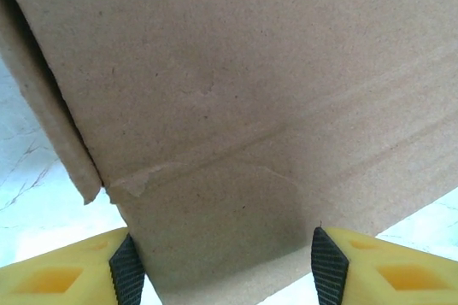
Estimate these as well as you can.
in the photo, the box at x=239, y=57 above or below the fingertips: above
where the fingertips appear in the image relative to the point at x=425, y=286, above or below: above
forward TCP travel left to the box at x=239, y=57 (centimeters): 1.3
